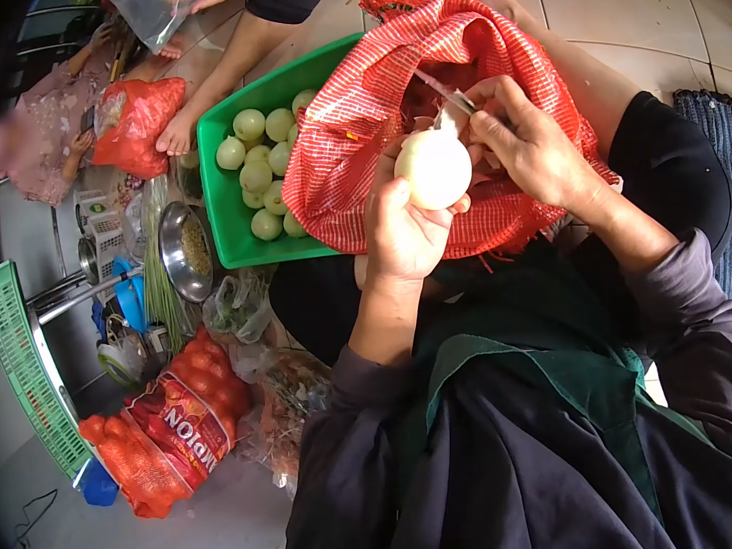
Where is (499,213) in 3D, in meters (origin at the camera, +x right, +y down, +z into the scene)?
(0.138, -0.066, 0.310)

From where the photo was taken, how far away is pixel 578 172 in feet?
0.632

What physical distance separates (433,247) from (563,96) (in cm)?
20.2

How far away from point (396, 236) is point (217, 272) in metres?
0.593

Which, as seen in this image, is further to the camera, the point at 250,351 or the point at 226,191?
the point at 250,351

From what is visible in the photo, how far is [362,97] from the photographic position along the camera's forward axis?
0.292 m

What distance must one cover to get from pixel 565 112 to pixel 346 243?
27.2cm

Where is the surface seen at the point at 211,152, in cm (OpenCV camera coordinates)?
(-31.2, -23.6, 53.9)

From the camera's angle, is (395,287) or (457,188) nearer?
(457,188)

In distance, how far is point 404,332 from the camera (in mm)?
320

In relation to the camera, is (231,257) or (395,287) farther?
(231,257)

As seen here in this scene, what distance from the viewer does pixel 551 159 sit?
7.53 inches

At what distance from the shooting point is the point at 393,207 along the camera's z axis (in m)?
0.228

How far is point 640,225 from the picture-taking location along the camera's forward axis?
0.603 feet

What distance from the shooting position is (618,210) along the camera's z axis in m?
0.187

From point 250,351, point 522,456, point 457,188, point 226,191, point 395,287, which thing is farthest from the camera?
point 250,351

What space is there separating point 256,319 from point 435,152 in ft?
1.729

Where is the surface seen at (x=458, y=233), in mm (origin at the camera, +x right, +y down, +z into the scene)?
(94, -42, 316)

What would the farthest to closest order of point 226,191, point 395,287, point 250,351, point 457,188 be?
point 250,351, point 226,191, point 395,287, point 457,188

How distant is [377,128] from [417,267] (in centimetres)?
16.4

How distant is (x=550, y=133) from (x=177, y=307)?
3.239ft

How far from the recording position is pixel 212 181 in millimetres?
553

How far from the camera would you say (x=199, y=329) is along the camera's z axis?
2.795ft
